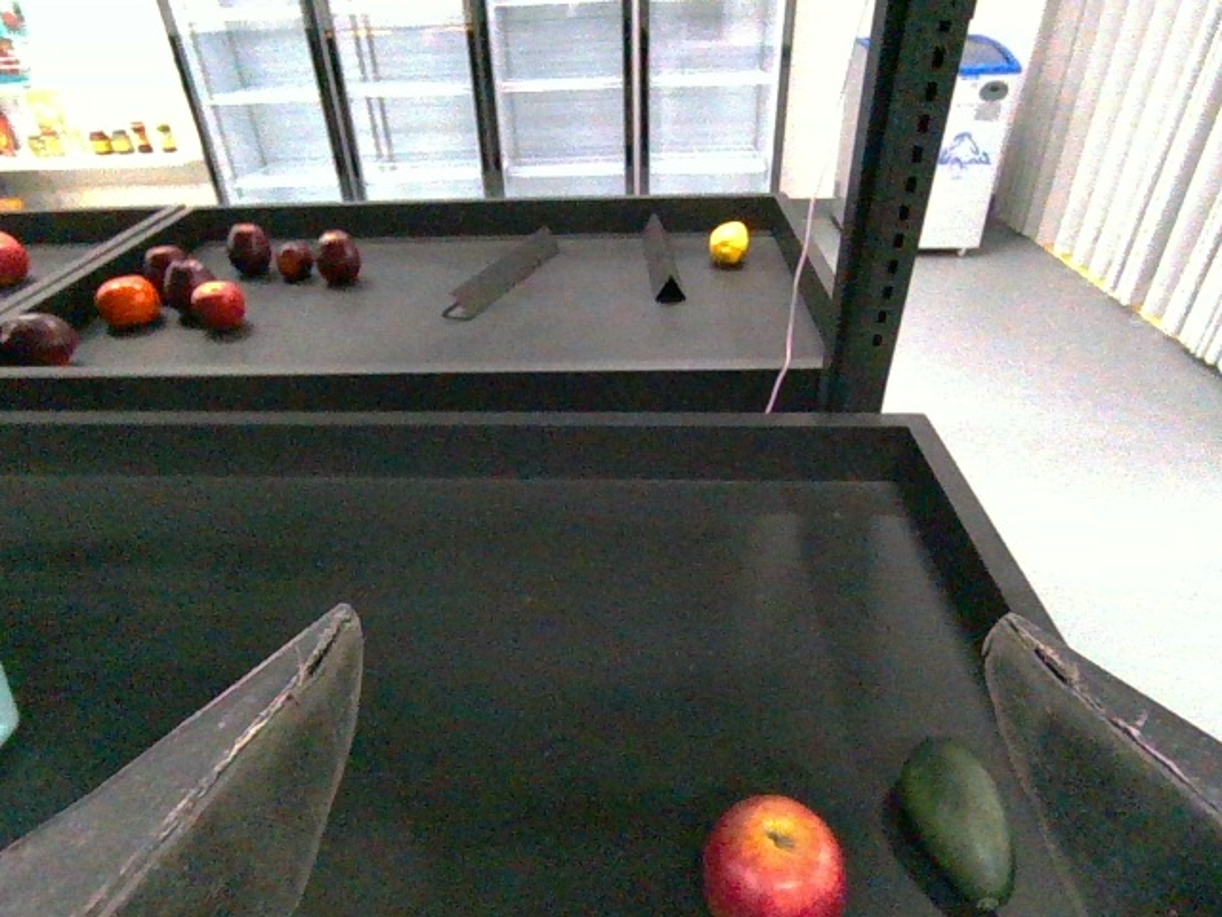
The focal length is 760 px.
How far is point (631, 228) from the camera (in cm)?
146.8
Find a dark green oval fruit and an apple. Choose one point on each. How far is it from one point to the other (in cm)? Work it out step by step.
Dark green oval fruit: at (955, 818), depth ≈ 45.0 cm
Apple: at (774, 860), depth ≈ 40.8 cm
Gap in the image plane ≈ 11.8 cm
Depth gap = 45.0 - 40.8 = 4.2 cm
Straight-line distance = √(gap in the image plane² + depth gap²) = √(11.8² + 4.2²) = 12.5 cm
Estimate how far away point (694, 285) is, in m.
1.240
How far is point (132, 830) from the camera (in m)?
0.062
